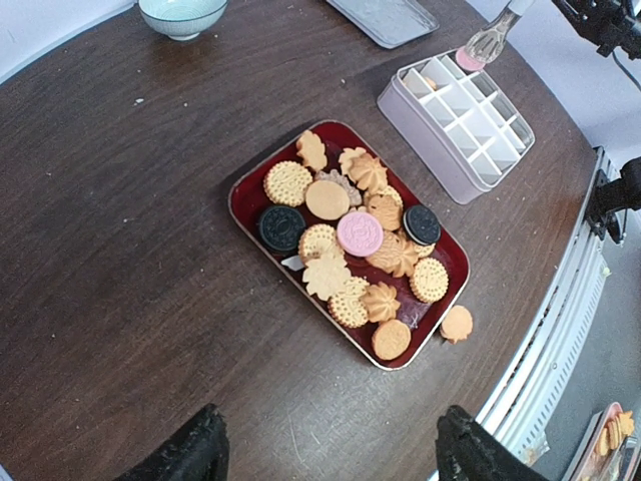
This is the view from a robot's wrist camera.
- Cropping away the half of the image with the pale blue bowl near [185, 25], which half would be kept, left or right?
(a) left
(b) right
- b
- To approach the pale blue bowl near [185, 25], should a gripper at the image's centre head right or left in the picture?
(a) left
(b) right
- a
